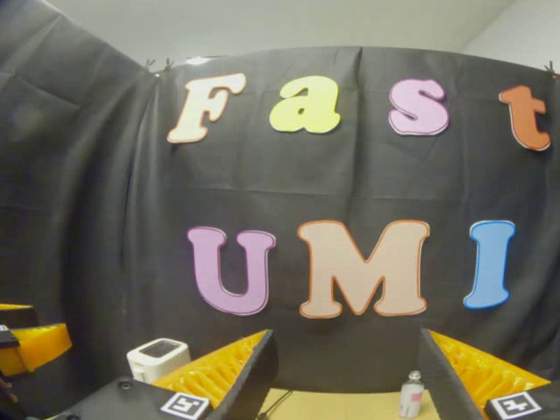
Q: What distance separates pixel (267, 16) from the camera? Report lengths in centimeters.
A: Maybe 198.0 centimeters.
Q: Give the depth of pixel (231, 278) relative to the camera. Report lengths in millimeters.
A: It's roughly 840 millimeters from the lens.
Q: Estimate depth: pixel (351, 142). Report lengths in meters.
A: Pixel (351, 142) sits about 0.817 meters away.
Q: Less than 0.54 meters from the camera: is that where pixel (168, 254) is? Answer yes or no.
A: no
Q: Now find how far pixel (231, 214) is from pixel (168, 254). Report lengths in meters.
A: Roughly 0.265 meters.
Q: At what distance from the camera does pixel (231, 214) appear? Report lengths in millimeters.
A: The camera is 862 millimeters from pixel (231, 214).
